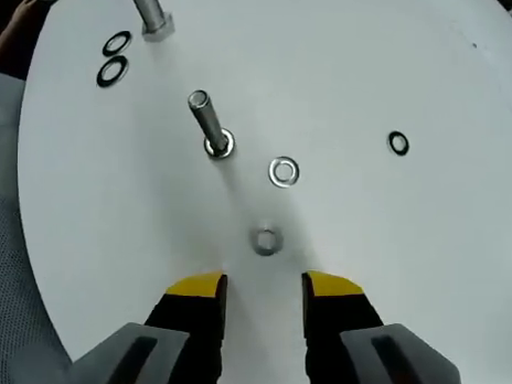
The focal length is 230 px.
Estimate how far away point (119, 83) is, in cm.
16.9
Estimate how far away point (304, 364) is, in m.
0.114
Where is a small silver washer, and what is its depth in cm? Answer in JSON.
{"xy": [284, 171], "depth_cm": 14.6}
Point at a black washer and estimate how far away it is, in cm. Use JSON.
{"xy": [119, 61], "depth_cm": 17.5}
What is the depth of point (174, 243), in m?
0.137
